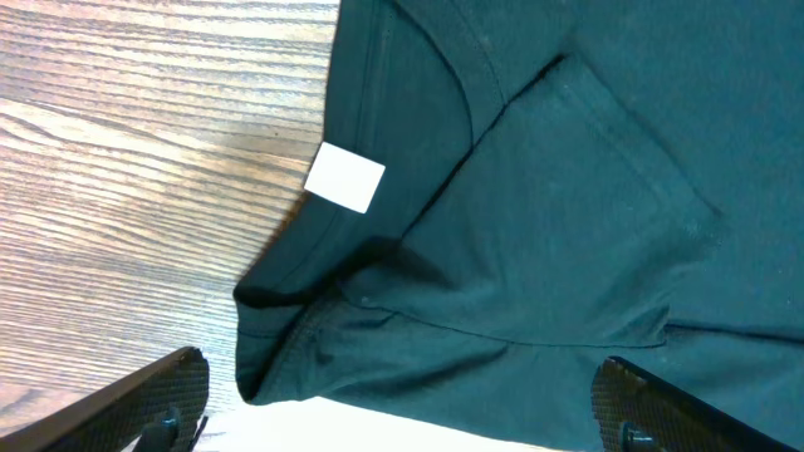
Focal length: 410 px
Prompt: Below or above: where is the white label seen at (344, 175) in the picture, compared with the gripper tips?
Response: above

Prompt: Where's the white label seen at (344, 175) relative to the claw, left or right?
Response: left

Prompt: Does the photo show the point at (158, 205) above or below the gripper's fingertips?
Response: above

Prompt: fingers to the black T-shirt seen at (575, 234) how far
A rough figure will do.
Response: 17 cm

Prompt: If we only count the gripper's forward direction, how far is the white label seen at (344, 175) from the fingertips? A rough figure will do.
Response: 13 cm

